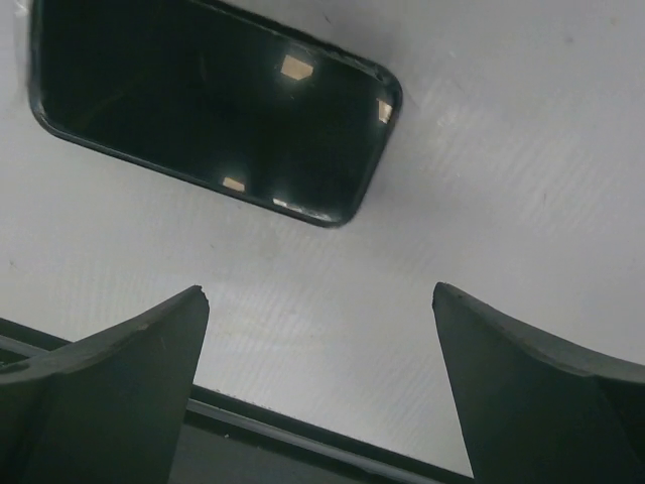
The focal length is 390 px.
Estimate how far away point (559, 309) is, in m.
0.221
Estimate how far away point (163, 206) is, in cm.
19.9
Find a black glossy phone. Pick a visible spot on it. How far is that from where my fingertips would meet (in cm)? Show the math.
Where the fingertips would meet: pixel (320, 294), depth: about 14.9 cm
Black glossy phone: pixel (205, 93), depth: about 16.5 cm
Forward = object depth - fingertip depth = 16.5 - 14.9 = 1.6 cm
Right of the fingertips: about -4.9 cm
Down from the fingertips: about -8.2 cm
Distance = sqrt(forward^2 + right^2 + down^2) = sqrt(1.6^2 + (-4.9)^2 + (-8.2)^2) = 9.7 cm
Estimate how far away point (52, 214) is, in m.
0.203
